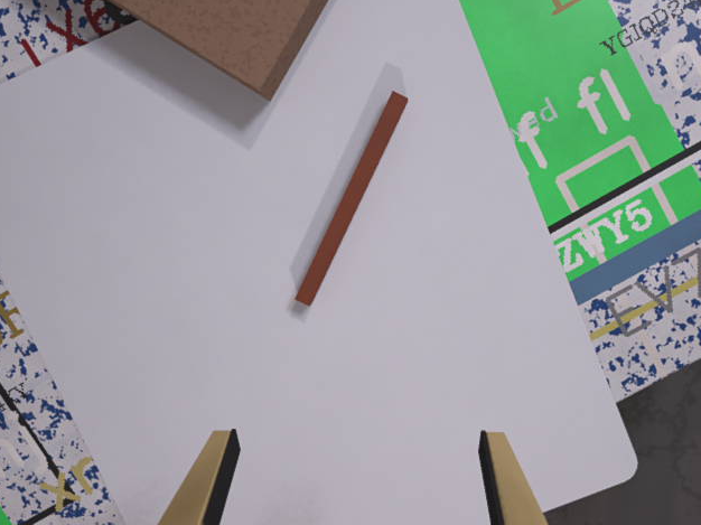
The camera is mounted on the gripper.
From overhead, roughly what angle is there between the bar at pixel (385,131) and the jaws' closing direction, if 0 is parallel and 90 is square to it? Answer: 64°.
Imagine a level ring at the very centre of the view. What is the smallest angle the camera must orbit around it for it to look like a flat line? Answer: 82°.
